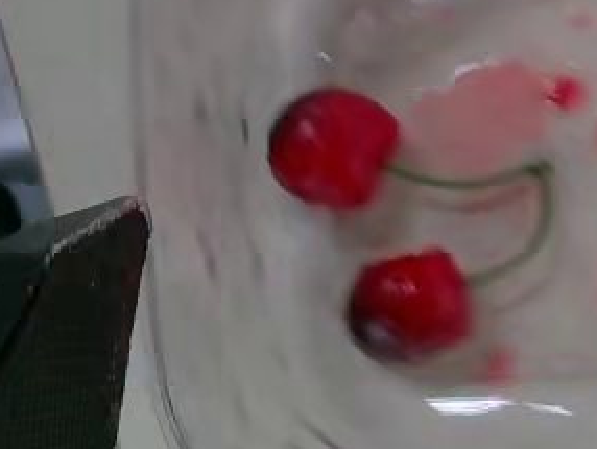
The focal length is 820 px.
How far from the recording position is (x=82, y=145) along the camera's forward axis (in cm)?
23.7

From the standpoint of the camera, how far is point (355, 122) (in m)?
0.200

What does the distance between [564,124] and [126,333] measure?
0.468ft

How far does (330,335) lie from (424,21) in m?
0.086

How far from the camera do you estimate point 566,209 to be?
0.202 meters

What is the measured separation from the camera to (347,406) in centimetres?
21.6

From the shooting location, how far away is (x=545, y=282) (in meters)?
0.204

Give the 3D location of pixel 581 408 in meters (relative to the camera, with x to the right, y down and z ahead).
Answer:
(0.070, 0.045, 0.201)

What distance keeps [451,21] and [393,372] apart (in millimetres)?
92

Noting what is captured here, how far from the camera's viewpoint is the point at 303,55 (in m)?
0.220

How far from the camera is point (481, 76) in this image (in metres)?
0.208

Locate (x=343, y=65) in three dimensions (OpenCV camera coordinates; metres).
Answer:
(0.012, -0.043, 0.216)

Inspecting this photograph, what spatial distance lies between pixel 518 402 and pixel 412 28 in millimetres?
100

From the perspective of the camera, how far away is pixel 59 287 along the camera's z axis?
76 millimetres

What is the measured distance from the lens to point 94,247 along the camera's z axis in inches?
3.40

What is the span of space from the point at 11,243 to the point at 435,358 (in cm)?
14.7

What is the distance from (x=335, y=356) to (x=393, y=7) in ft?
0.305

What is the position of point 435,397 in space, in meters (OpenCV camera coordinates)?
(0.035, 0.044, 0.210)
